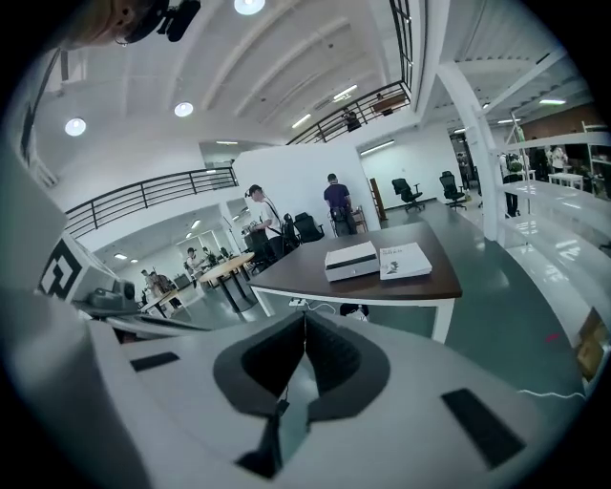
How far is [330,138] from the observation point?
12.964 feet

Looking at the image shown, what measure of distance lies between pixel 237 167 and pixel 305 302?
15.087 ft

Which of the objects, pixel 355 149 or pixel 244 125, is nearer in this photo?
pixel 355 149

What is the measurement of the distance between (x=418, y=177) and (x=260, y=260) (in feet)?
17.553

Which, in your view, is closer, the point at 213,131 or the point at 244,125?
the point at 213,131

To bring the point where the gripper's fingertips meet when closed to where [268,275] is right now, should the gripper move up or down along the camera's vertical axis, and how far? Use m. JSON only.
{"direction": "down", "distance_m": 0.214}

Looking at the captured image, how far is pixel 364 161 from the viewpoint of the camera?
14.358 feet

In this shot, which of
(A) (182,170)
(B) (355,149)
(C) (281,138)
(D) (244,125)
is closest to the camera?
(B) (355,149)

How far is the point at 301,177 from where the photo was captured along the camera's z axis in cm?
337.0

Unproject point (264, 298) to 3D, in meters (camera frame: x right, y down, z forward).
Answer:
(-0.319, 0.458, 1.058)

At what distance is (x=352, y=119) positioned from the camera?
343.0cm

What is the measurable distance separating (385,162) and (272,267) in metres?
4.969

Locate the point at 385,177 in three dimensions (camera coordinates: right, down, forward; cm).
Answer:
(267.0, -211.4, 422.3)

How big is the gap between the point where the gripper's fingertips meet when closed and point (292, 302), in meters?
1.886

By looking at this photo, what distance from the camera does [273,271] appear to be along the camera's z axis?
108.1 centimetres

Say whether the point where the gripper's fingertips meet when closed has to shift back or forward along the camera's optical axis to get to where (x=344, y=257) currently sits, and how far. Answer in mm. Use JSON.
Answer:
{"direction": "forward", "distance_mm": 587}

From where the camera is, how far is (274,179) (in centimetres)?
370.7

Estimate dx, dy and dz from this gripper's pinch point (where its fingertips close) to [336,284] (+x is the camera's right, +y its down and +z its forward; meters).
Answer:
(0.147, 0.146, 0.517)

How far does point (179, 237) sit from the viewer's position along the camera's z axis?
3689mm

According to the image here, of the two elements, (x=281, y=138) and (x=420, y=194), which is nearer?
(x=420, y=194)

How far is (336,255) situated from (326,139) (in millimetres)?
4730

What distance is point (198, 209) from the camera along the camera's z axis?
11.654 feet

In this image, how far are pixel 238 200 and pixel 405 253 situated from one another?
198.86 inches

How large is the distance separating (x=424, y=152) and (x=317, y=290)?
542.1cm

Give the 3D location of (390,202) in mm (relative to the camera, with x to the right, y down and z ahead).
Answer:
(2917, -1273, 4398)

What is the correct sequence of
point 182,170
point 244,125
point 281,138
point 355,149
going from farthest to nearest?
1. point 281,138
2. point 244,125
3. point 182,170
4. point 355,149

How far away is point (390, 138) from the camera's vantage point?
11.931ft
